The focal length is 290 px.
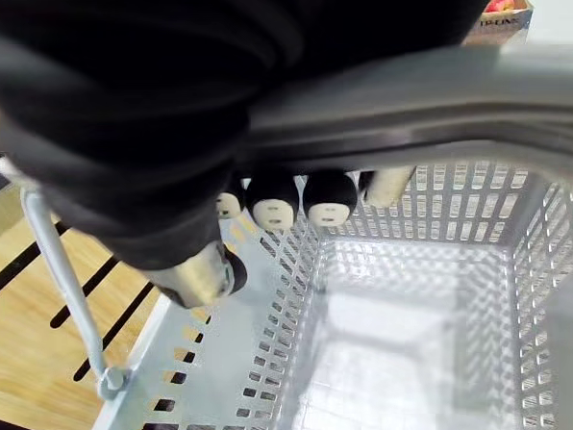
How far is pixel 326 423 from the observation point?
0.911 feet

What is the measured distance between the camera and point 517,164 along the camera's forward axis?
6.8cm

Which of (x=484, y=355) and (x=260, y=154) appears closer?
(x=260, y=154)

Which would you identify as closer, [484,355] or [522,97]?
[522,97]

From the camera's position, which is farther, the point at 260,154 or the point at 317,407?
the point at 317,407

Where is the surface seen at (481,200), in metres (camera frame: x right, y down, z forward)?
(0.183, -0.013, 0.282)

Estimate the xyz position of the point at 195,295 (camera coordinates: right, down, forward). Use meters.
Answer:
(-0.029, 0.026, 0.091)

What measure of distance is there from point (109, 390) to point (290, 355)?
0.210 meters

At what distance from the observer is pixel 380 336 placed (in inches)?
12.22

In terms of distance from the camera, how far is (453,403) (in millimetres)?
261

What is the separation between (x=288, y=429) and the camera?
0.283 metres

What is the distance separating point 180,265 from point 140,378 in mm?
123

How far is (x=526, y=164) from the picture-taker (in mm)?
66

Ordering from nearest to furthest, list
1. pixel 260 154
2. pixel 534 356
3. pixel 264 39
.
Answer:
pixel 264 39
pixel 260 154
pixel 534 356

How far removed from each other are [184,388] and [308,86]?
198 mm

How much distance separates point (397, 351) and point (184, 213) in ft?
1.005

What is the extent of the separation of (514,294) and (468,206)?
0.097 metres

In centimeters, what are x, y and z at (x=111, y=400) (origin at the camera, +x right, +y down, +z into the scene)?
(-9.2, 9.7, 14.4)

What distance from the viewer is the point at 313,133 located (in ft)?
0.236

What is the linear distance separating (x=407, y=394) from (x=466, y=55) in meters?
0.307

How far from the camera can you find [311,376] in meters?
0.306

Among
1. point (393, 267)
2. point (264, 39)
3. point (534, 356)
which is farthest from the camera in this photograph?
point (393, 267)

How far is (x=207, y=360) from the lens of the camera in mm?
204
